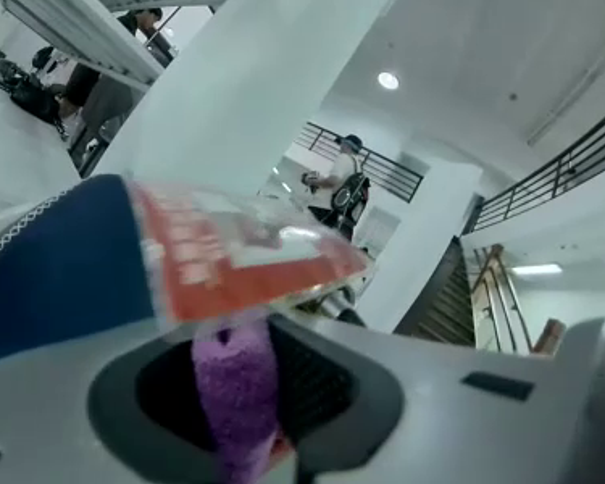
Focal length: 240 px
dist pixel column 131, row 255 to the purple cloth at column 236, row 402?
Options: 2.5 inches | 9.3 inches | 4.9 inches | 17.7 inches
9.3 inches
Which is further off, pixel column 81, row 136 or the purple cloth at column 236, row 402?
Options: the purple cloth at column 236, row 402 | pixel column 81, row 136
pixel column 81, row 136
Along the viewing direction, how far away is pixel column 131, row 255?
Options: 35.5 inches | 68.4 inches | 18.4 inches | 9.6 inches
9.6 inches
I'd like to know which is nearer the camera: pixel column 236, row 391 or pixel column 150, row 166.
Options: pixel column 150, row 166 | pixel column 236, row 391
pixel column 236, row 391
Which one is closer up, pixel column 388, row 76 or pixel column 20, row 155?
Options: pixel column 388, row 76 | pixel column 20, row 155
pixel column 20, row 155
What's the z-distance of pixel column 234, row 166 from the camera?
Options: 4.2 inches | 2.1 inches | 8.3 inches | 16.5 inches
16.5 inches
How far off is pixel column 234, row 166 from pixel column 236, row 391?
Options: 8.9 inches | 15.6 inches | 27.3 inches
15.6 inches
